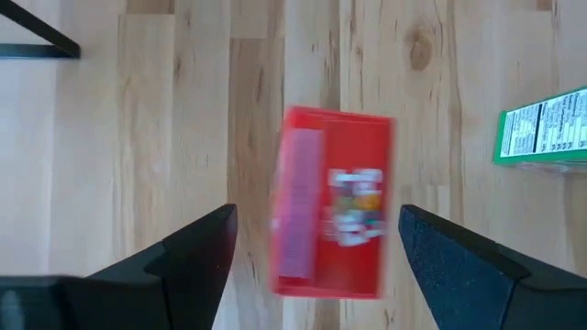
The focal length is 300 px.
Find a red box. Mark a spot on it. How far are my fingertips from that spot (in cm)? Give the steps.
Where the fingertips would meet: at (323, 219), depth ≈ 11.0 cm
Red box: at (332, 202), depth ≈ 11.0 cm
Ahead = object depth - fingertip depth = 11.0 - 11.0 = 0.0 cm
Right of the fingertips ≈ 0.4 cm
Down from the fingertips ≈ -0.6 cm
Distance = sqrt(ahead^2 + right^2 + down^2) = sqrt(0.0^2 + 0.4^2 + (-0.6)^2) = 0.7 cm
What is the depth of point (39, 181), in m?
0.228
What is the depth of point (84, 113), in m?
0.231
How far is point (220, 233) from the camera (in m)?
0.086
